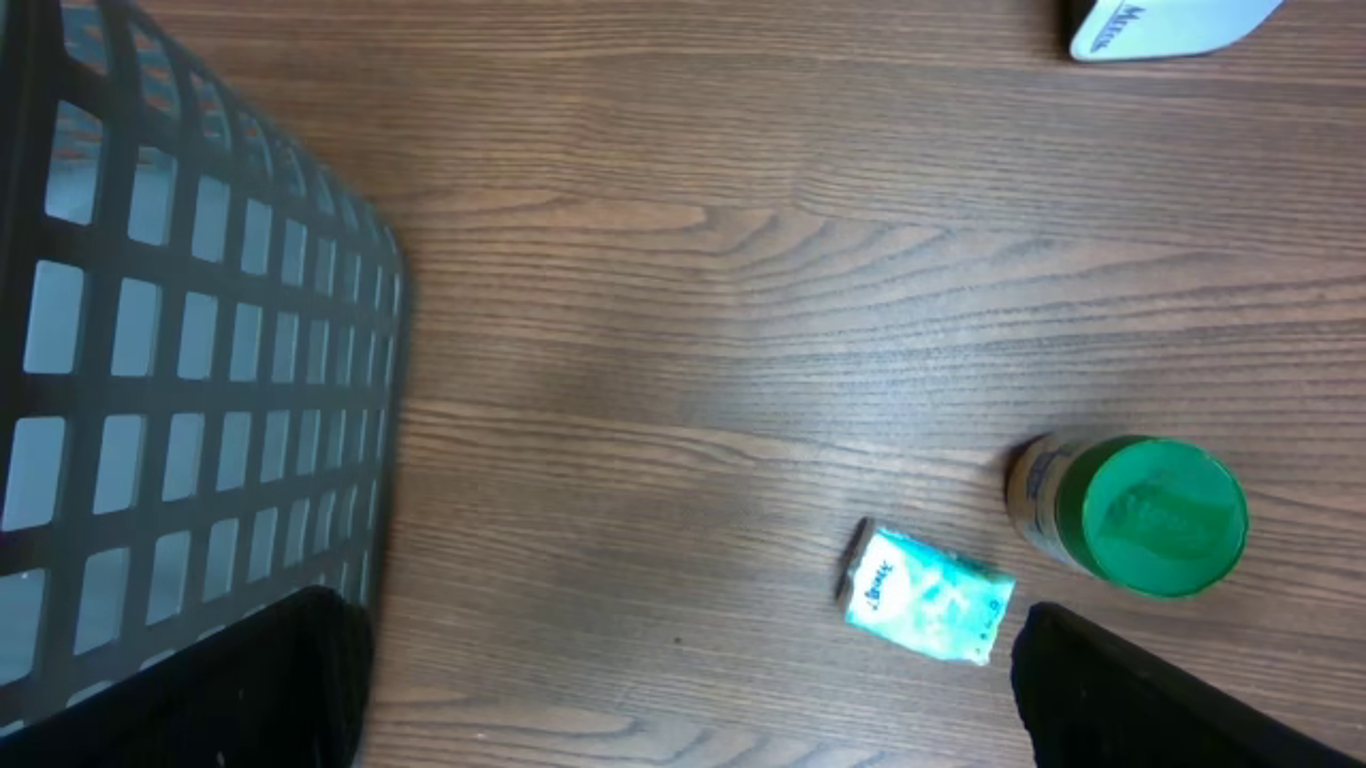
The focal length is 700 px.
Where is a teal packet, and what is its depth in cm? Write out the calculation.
Location: (923, 598)
Edge pixels: (848, 566), (998, 628)
Span in pixels = √((998 - 848)² + (628 - 566)²) = 162 px
True span ≈ 7.7 cm
Distance from the camera = focal length × true span / span in pixels = 700 × 7.7 / 162 = 33.3 cm
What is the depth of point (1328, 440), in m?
0.356
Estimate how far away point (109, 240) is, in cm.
17.5
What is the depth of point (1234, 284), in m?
0.363
